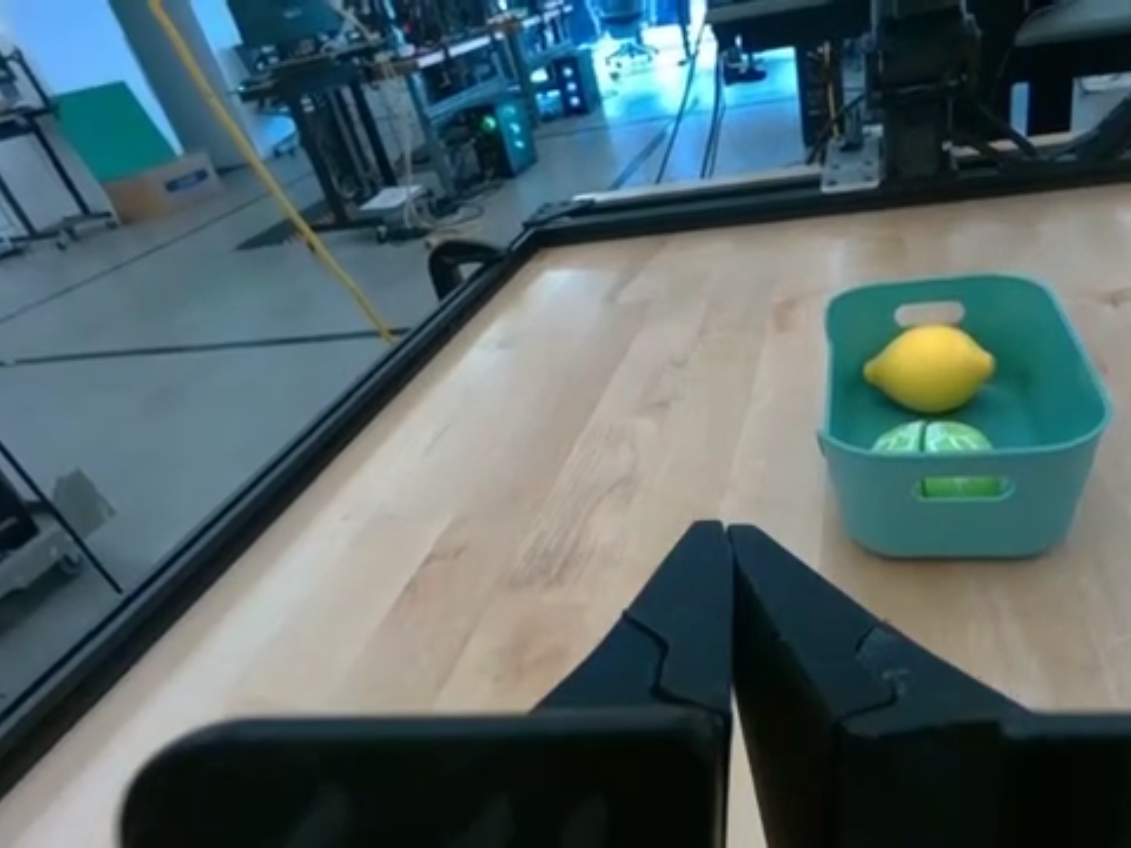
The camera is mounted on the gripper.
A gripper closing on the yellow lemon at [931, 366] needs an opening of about 45 mm.
